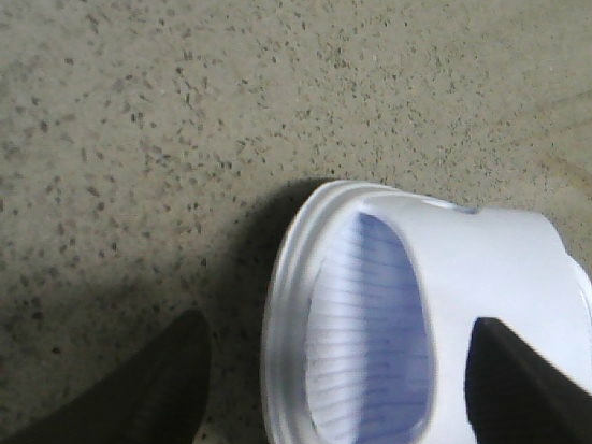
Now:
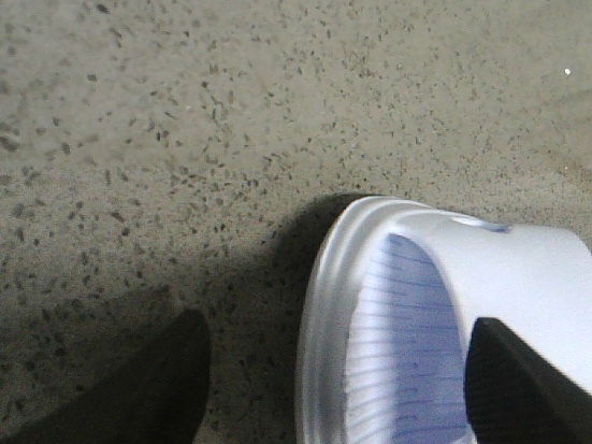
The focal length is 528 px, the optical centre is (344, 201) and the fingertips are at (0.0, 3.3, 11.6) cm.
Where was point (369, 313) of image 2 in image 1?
[339, 289]
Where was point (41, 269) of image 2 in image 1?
[19, 237]
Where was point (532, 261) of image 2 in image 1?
[499, 241]
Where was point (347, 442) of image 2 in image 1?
[308, 408]
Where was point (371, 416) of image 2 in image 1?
[338, 387]
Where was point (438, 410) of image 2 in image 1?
[410, 386]
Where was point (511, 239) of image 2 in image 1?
[480, 221]
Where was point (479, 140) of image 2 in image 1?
[458, 131]
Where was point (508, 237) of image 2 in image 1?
[477, 218]
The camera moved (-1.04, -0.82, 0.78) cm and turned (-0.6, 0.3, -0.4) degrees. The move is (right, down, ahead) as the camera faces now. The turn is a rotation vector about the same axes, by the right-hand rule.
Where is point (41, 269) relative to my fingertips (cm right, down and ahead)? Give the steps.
Same point in image 1: (19, 237)
Lens distortion: small
Corrected for the turn = (19, 237) rotated by (0.6, -0.3, 0.4) degrees = (15, 229)
Parallax in y = 229 - 269 = -40 px
Pixels from centre = 229 - 201 = 28 px
Depth = (focal length * move down - pixels from centre * move ahead) / parallax = (528 * (-0.82) - 28 * 0.78) / (-40) = (-432.96 - 21.84) / (-40) = -454.8 / (-40) = 11.4 cm
Right of the camera = (x - centre x) * depth / focal length = (41 - 344) * 11.4 / 528 = -6.5 cm
Down from the camera = (y - centre y) * depth / focal length = (269 - 201) * 11.4 / 528 = 1.5 cm
From the fingertips = (right, down, depth) - fingertips = (-6.5, 1.5, 11.4) - (0.0, 3.3, 11.6) = (-6.5, -1.8, -0.2) cm
Between the fingers? no
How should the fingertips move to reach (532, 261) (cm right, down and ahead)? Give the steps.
Same point in image 1: (499, 241)
Lens distortion: small
Corrected for the turn = (499, 241) rotated by (0.6, -0.3, 0.4) degrees = (496, 236)
Parallax in x = 496 - 532 = -36 px
Pixels from centre = 496 - 344 = 152 px
Depth = (focal length * move right - pixels from centre * move ahead) / parallax = (528 * (-1.04) - 152 * 0.78) / (-36) = (-549.12 - 118.56) / (-36) = -667.68 / (-36) = 18.5 cm
Right of the camera = (x - centre x) * depth / focal length = (532 - 344) * 18.5 / 528 = 6.6 cm
Down from the camera = (y - centre y) * depth / focal length = (261 - 201) * 18.5 / 528 = 2.1 cm
From the fingertips = (right, down, depth) - fingertips = (6.6, 2.1, 18.5) - (0.0, 3.3, 11.6) = (6.6, -1.2, 6.9) cm
Between the fingers? no
